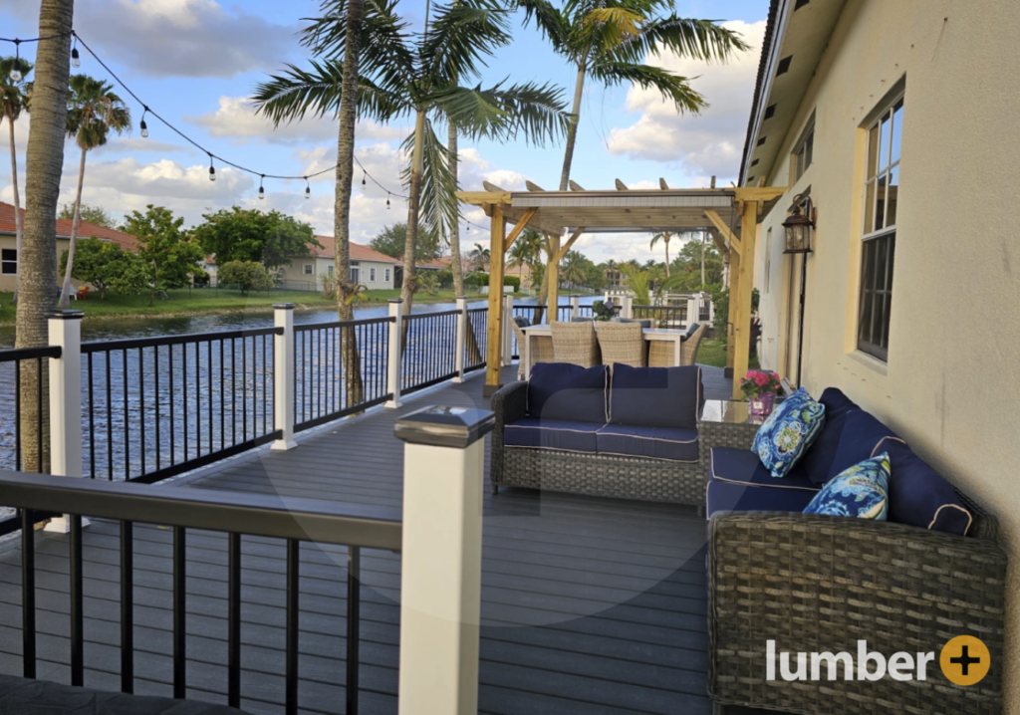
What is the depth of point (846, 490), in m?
2.199
